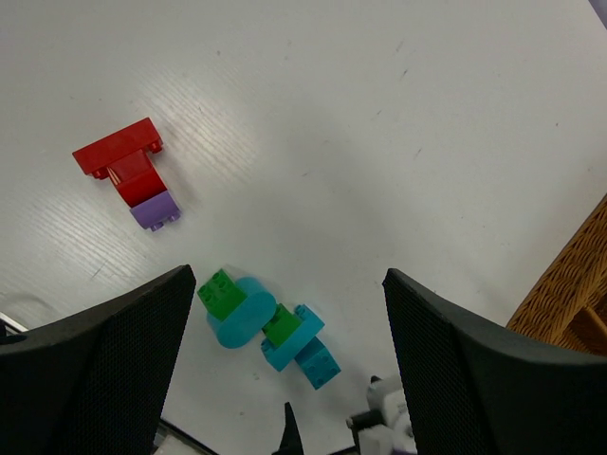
To be horizontally centred in the wrist-camera photo, does the tray at pixel (569,295) need to move right or left? Answer: Left
What is the depth of the purple brick at pixel (154,211) relative to the tray at pixel (569,295), as seen from the camera: farther or closer? Answer: Closer
Would moving right or moving left take the gripper toward the red brick at pixel (124,161)? Answer: Left
